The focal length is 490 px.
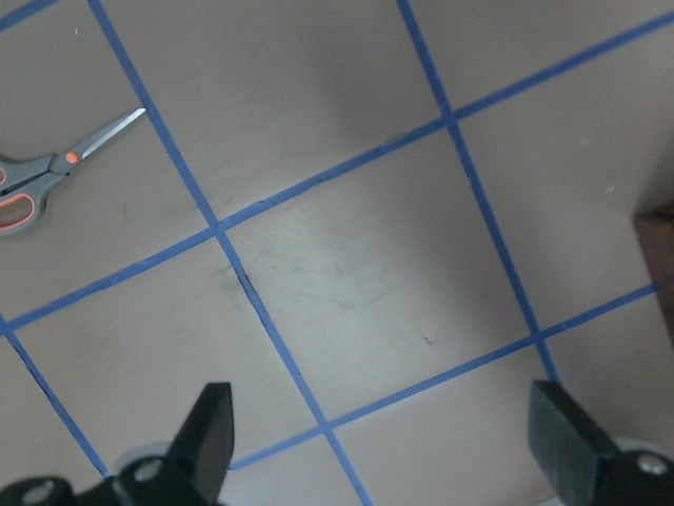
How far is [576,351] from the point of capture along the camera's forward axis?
18.96 inches

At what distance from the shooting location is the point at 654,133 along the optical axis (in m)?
0.438

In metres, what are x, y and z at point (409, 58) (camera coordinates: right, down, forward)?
(0.059, -0.168, 0.424)

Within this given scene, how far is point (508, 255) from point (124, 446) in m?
0.425

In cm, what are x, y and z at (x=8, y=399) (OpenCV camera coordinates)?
(-32.8, 14.5, 47.7)

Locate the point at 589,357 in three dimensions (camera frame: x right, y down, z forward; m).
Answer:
(0.246, 0.105, 0.483)

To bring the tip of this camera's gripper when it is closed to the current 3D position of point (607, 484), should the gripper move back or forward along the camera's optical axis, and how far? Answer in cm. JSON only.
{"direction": "back", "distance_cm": 6.4}

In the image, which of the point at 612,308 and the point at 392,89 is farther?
the point at 612,308

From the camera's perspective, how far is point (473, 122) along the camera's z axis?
1.426 ft

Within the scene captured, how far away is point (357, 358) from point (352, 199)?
15.6 centimetres

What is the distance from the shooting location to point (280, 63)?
0.425 meters

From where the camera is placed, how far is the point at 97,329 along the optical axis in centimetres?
46.6

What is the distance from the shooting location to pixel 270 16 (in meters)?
0.417

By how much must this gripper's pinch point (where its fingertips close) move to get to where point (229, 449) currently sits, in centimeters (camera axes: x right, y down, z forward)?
(-4.4, -0.1, -2.0)

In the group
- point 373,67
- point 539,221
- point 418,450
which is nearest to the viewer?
point 373,67

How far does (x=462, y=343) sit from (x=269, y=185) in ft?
0.790

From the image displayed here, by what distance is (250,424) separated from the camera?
1.608ft

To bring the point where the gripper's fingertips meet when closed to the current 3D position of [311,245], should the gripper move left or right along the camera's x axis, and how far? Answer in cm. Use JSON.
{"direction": "left", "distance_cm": 4.0}

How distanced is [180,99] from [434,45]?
0.744 ft

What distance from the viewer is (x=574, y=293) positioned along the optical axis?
0.469m

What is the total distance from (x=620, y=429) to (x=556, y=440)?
18.10 inches

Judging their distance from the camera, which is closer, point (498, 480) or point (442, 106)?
point (442, 106)

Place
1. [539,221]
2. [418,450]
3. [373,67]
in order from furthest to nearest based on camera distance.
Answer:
[418,450], [539,221], [373,67]

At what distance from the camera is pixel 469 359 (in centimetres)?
48.2

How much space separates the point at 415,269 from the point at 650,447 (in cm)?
31.7

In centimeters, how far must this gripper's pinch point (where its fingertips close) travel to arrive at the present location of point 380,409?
34.7

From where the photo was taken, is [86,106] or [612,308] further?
[612,308]
